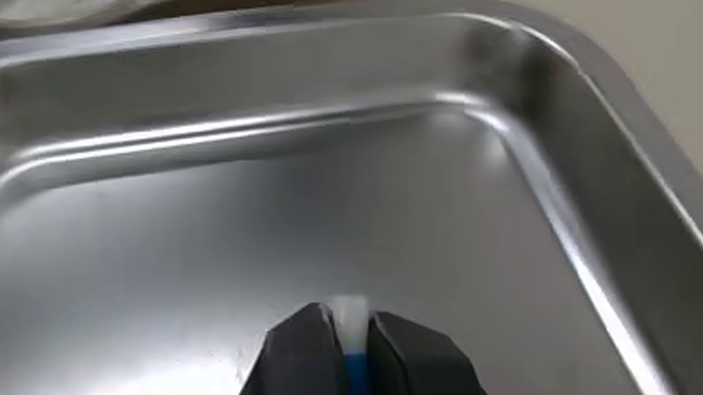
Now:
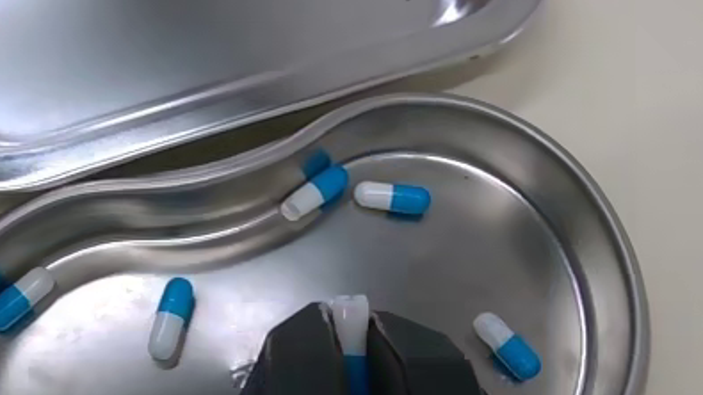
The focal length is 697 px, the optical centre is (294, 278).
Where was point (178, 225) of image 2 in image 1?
moved
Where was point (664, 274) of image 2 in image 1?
out of view
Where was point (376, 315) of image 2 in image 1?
on the gripper
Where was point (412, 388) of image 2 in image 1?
on the gripper
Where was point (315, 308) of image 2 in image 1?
on the gripper
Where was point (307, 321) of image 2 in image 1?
on the gripper
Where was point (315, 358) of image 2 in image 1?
on the gripper
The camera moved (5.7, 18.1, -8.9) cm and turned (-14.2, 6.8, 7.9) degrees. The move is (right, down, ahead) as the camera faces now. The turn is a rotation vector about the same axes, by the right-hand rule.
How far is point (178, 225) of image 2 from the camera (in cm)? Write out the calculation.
Match in image 1: it moved, so can't triangulate
Depth by eye ≈ 18.5 cm
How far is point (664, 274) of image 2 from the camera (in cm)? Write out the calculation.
Match in image 1: out of view, so can't triangulate
Depth by eye ≈ 20.3 cm
